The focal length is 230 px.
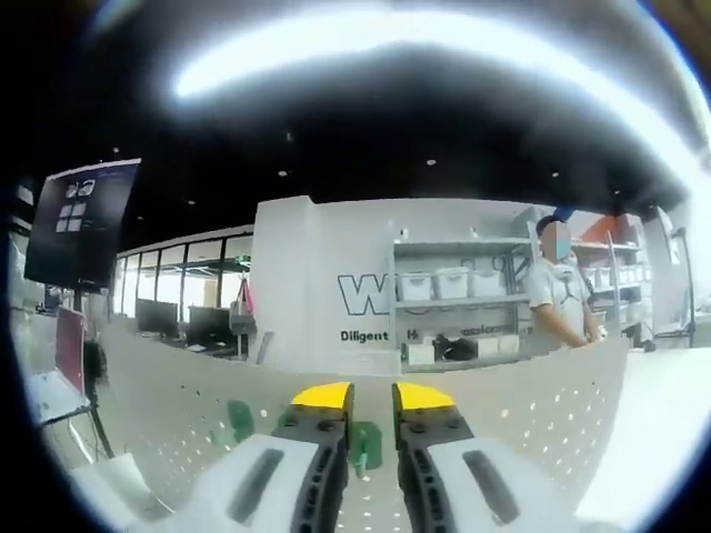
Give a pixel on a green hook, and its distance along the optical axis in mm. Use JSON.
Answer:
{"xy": [368, 444], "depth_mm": 134}

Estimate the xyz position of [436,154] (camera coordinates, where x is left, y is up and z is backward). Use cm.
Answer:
(-69.3, 123.3, -217.5)

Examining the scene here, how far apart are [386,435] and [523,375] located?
0.354ft

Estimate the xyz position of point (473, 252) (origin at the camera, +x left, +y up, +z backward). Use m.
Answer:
(-1.146, 0.221, -2.413)

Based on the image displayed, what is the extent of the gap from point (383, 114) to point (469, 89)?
790 mm

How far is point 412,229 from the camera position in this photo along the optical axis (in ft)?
9.090

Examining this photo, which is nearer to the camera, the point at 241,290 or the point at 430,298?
the point at 430,298

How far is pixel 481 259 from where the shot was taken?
2.536 m

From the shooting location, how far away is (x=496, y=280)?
1959mm

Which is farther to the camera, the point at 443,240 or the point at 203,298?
the point at 203,298

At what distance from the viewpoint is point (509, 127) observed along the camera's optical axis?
1.658 metres

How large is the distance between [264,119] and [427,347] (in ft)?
8.377

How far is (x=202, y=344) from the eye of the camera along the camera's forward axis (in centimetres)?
200.3

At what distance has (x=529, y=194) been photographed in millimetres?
2613

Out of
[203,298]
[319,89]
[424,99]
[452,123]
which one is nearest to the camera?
[319,89]

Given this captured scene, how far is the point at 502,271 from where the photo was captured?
2.499 meters

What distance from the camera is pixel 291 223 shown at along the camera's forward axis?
271.1 centimetres

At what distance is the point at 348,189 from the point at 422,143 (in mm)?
1094
